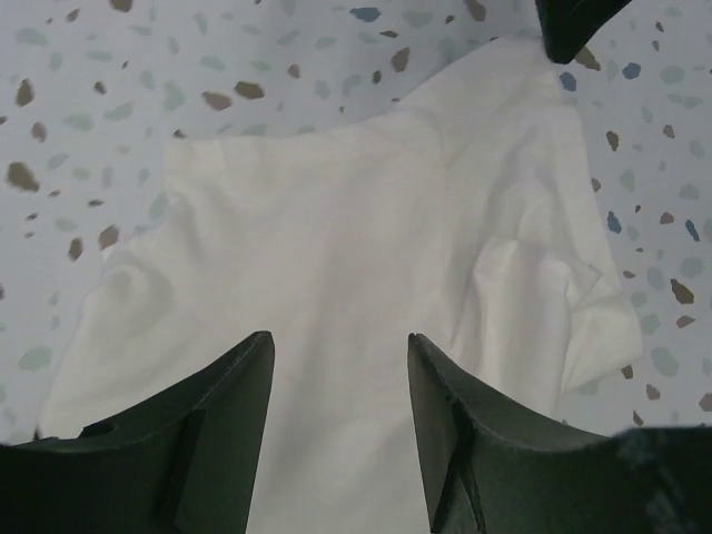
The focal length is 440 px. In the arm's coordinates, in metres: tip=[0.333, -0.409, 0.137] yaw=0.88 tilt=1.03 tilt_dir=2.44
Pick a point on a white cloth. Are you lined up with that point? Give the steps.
White cloth: at (441, 217)
Where the gripper would land, going straight down: (344, 347)
Error right in the picture: about 0.065 m
Error up in the picture: about 0.086 m
Picture right, in the arm's axes = (cos(yaw), sin(yaw)) = (cos(0.88), sin(0.88)) = (0.637, 0.771)
Picture up, in the arm's axes = (-sin(yaw), cos(yaw)) = (-0.771, 0.637)
Move = error right * picture right + error up * picture up = 0.065 * (0.637, 0.771) + 0.086 * (-0.771, 0.637) = (-0.025, 0.105) m
Goal = tip + move = (0.333, -0.409) + (-0.025, 0.105) = (0.308, -0.304) m
Length of the move = sqrt((-0.025)^2 + 0.105^2) = 0.108 m
Lined up (within 0.02 m)? 0.108 >= 0.02, so no
